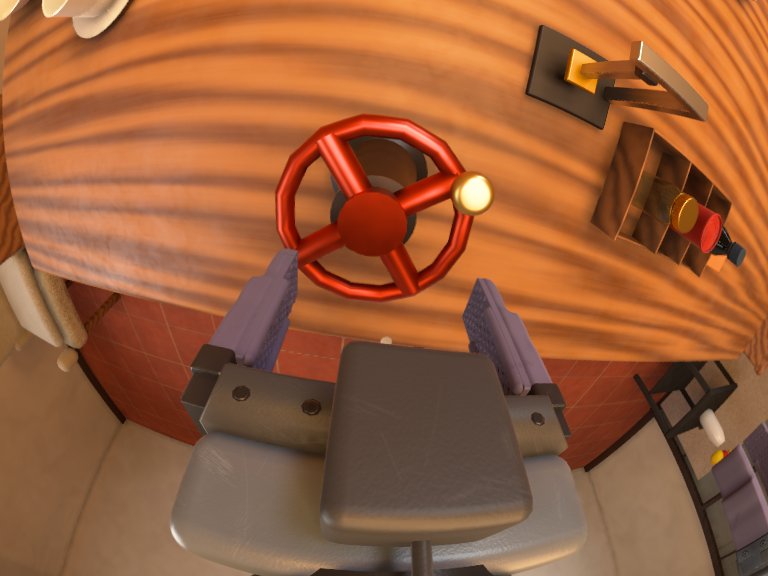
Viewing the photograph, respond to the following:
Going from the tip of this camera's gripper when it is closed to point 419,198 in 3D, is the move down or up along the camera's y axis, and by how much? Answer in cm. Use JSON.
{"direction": "up", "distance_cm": 4.4}

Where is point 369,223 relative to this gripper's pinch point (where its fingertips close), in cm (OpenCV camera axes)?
(-0.8, -3.2, -1.0)

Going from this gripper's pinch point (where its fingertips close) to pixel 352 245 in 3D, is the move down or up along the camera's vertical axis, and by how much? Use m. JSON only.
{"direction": "up", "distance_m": 0.021}

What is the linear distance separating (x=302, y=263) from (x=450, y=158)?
0.10 metres

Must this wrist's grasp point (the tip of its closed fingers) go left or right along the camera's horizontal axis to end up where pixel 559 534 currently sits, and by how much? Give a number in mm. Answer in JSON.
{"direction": "right", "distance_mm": 38}

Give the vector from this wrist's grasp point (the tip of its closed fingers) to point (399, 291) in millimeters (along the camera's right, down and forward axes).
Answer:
(9, 3, 22)

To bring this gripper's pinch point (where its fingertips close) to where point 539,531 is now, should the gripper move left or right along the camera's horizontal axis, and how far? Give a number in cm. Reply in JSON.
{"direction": "right", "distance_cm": 3.2}

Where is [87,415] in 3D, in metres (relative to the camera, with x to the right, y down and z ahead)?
(-3.063, 1.317, 1.742)

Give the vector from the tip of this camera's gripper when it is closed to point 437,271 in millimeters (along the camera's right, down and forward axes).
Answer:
(31, -8, 14)

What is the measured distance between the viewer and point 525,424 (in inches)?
2.68

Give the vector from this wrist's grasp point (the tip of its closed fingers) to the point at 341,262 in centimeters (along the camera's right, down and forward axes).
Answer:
(-4.8, -2.7, 16.5)

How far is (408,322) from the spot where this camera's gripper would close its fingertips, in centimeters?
21.9

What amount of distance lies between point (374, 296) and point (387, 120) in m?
0.10

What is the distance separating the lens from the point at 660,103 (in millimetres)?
128

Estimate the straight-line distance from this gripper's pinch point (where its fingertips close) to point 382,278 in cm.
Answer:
17.6

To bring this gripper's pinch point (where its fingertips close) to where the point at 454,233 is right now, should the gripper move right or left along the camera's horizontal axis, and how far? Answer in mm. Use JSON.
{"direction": "right", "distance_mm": 38}

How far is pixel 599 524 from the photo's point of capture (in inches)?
83.31

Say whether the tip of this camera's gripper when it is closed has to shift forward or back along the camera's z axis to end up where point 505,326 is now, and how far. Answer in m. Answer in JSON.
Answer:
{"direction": "back", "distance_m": 0.037}

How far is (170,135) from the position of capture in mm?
233

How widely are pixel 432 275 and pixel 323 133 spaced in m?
0.10
